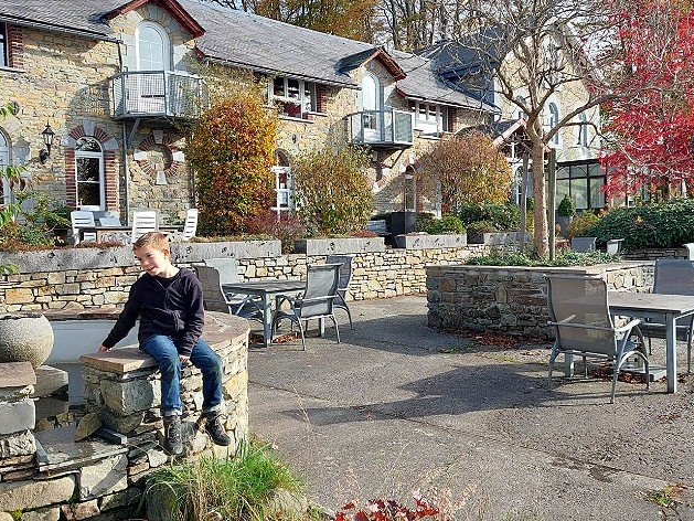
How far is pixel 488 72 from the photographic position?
10764 mm

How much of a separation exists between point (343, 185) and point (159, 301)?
10.6 meters

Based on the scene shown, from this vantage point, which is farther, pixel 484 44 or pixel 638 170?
pixel 638 170

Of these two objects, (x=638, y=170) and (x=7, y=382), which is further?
(x=638, y=170)

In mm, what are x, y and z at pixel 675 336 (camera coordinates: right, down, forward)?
(3136, 719, 6666)

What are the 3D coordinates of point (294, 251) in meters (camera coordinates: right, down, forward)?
(-0.97, -0.17, 12.56)

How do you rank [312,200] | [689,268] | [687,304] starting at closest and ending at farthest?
1. [687,304]
2. [689,268]
3. [312,200]

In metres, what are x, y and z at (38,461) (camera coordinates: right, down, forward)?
(-1.51, 0.98, 3.35)

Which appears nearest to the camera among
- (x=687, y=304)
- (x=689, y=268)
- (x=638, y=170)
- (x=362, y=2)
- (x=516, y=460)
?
(x=516, y=460)

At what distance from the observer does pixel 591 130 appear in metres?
36.4

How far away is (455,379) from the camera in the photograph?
6.83 metres

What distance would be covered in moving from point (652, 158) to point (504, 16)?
11.4 metres

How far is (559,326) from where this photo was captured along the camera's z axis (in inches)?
248

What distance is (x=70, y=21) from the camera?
16.6 meters

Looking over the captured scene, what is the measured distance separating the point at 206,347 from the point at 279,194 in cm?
1816

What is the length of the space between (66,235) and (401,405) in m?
11.5

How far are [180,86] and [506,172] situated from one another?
1147cm

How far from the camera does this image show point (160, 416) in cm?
381

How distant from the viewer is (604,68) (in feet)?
36.0

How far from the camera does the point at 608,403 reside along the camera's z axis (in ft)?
19.4

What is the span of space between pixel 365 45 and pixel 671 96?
56.1ft

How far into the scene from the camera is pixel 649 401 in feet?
19.6

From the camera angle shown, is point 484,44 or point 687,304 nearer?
point 687,304
